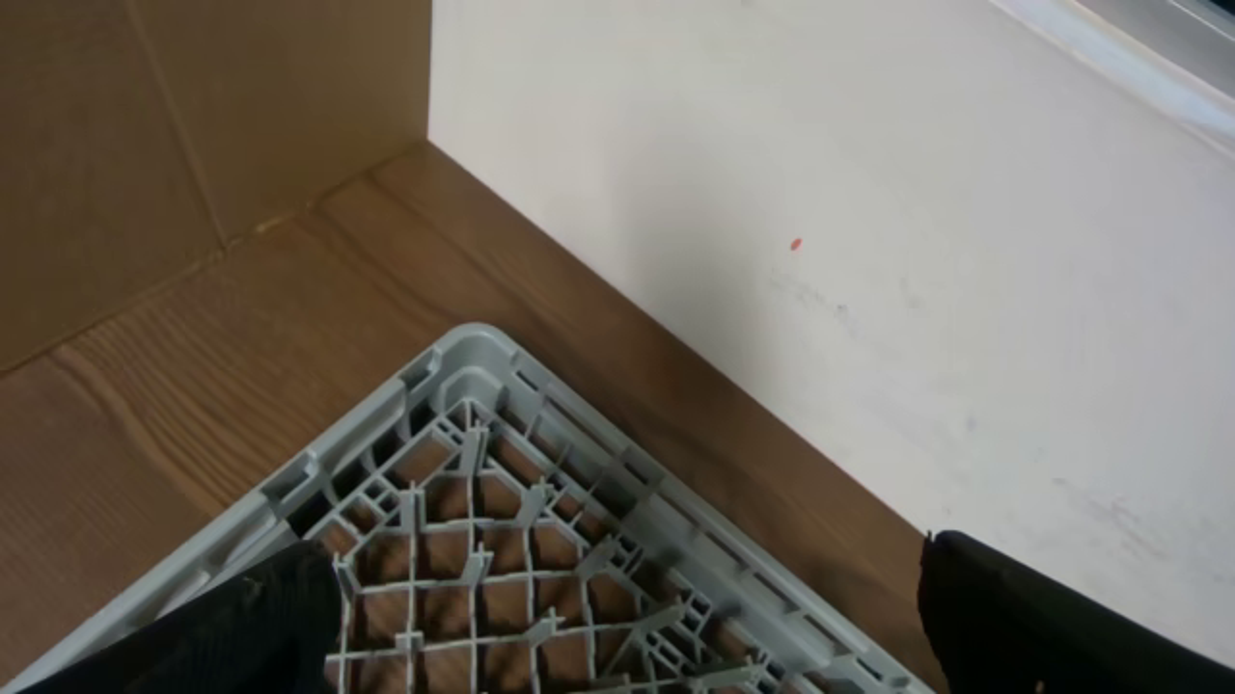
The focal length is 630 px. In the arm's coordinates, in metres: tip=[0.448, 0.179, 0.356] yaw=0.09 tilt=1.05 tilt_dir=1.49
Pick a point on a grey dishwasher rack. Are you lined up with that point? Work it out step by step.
Grey dishwasher rack: pixel (483, 357)
Going straight down, the gripper lands: below the image
Offset right in the image ≈ -0.011 m
Offset up in the image ≈ 0.205 m
Image right, in the arm's axes = (cos(yaw), sin(yaw)) = (cos(0.09), sin(0.09)) = (0.996, 0.090)
Image up, in the arm's axes = (-sin(yaw), cos(yaw)) = (-0.090, 0.996)
Move = offset right × image right + offset up × image up = -0.011 × (0.996, 0.090) + 0.205 × (-0.090, 0.996) = (-0.029, 0.203) m
Goal = tip + move = (0.448, 0.179) + (-0.029, 0.203) = (0.419, 0.382) m
Length of the move = √((-0.029)² + 0.203²) = 0.205 m
Lined up (within 0.02 m)? 0.205 ≥ 0.02, so no
